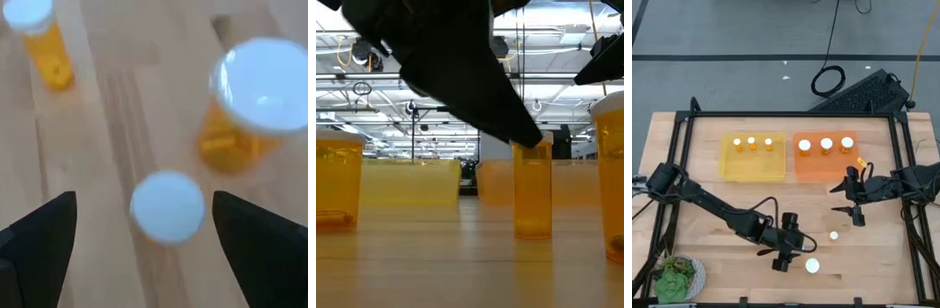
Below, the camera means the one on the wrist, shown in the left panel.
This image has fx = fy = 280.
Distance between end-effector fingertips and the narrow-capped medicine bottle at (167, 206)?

around 0.4 in

